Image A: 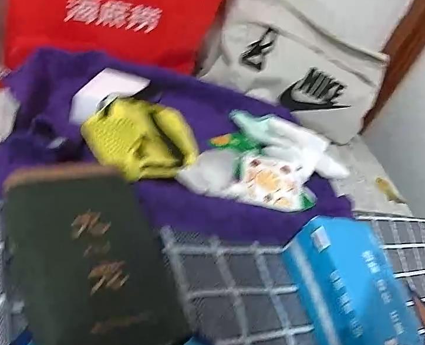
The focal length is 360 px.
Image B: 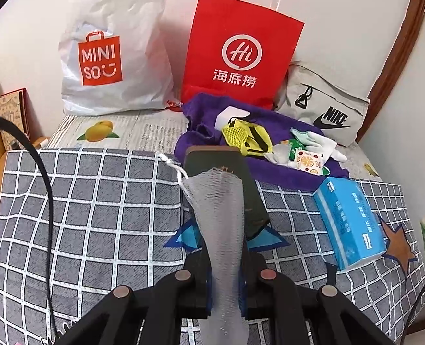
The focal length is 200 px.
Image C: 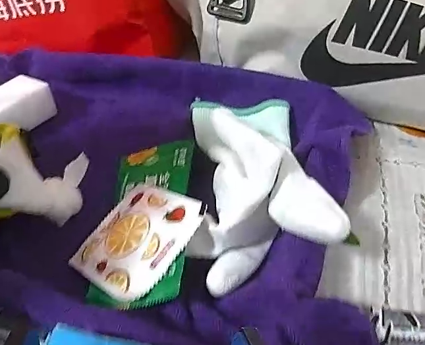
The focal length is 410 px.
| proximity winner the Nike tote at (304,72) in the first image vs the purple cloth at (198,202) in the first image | The purple cloth. |
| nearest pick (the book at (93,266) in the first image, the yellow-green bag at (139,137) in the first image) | The book. |
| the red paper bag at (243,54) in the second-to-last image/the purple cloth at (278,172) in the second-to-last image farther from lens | The red paper bag. |
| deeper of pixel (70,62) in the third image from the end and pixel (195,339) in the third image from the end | Pixel (70,62) in the third image from the end. |
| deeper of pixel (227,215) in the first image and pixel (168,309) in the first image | Pixel (227,215) in the first image. |
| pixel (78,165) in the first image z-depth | 21 cm. |
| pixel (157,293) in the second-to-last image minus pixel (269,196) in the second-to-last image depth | -25 cm. |
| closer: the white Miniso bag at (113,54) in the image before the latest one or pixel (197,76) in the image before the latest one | The white Miniso bag at (113,54) in the image before the latest one. |
